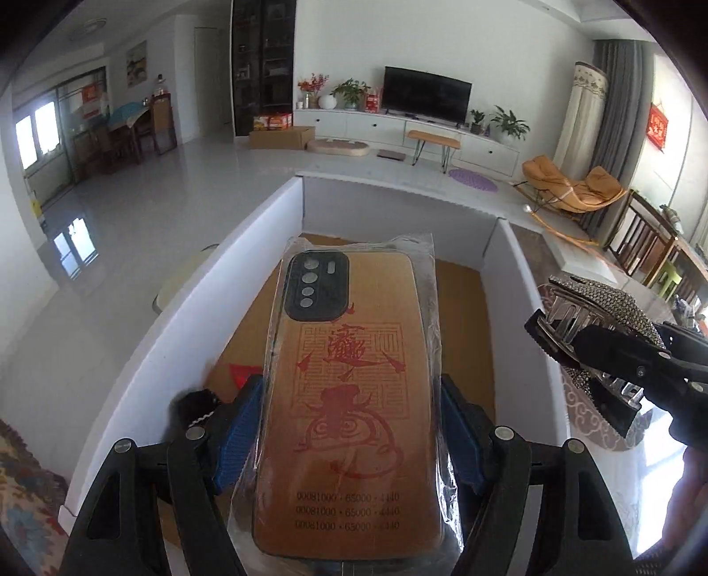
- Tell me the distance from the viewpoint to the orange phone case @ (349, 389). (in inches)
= 4.0
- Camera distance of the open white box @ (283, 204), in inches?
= 12.6
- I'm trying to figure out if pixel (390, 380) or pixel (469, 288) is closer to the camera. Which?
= pixel (390, 380)
